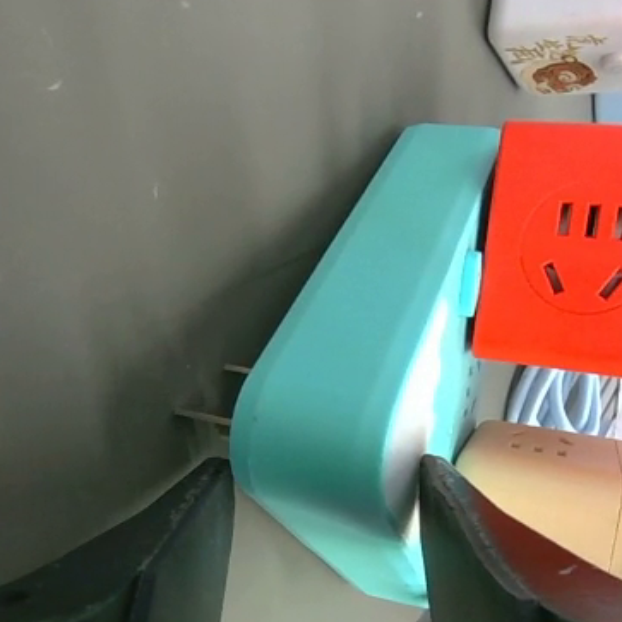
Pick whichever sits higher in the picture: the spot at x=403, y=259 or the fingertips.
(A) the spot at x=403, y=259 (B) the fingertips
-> A
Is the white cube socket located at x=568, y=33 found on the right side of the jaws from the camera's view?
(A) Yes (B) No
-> A
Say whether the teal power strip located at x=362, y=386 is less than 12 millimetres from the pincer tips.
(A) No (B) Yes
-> A
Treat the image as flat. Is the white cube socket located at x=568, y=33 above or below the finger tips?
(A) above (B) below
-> A
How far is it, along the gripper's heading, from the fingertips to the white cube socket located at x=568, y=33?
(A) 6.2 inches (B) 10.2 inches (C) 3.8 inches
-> A
